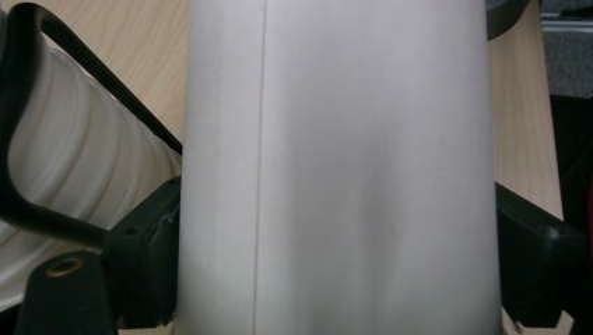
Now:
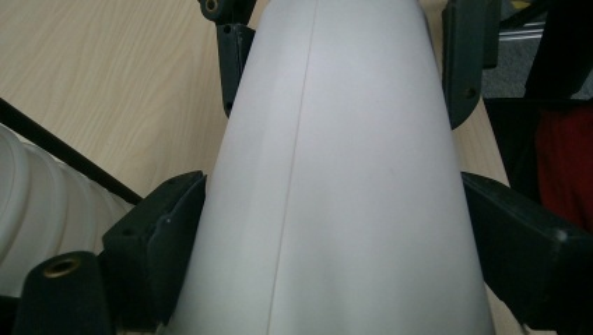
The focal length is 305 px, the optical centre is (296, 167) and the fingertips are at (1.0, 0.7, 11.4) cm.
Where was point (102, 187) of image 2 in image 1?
[149, 129]
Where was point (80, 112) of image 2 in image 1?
[130, 53]
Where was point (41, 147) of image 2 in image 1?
[100, 82]
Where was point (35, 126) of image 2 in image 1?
[96, 60]
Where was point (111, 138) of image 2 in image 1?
[156, 83]
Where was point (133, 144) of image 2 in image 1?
[177, 91]
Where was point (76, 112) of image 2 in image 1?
[126, 52]
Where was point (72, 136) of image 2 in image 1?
[121, 76]
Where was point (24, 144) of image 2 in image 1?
[87, 78]
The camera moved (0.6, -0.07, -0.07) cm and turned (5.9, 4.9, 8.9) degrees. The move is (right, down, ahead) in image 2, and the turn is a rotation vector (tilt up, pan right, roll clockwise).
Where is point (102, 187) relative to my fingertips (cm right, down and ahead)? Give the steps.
Same point in image 1: (149, 129)
Lens distortion: small, but the point shifts too little to triangulate reliably
Estimated depth: about 14.1 cm
Right of the camera = (x - centre x) * depth / focal length = (102 - 296) * 14.1 / 305 = -9.0 cm
Down from the camera = (y - centre y) * depth / focal length = (187 - 167) * 14.1 / 305 = 0.9 cm
From the fingertips = (right, down, depth) - fingertips = (-9.0, 0.9, 14.1) - (1.0, 0.7, 11.4) = (-10.0, 0.2, 2.7) cm
Between the fingers? no
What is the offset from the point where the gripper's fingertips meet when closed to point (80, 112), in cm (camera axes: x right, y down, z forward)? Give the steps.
Same point in image 1: (130, 53)
Lens distortion: small
Corrected for the turn = (130, 53) rotated by (-5.9, -4.9, -8.9) degrees = (86, 112)
Disparity in x = 86 - 80 = 6 px, too small to triangulate
Estimated depth: about 26.0 cm
Right of the camera: about -18.7 cm
Down from the camera: about -4.8 cm
From the fingertips = (right, down, depth) - fingertips = (-18.7, -4.8, 26.0) - (1.0, 0.7, 11.4) = (-19.7, -5.5, 14.6) cm
Between the fingers? no
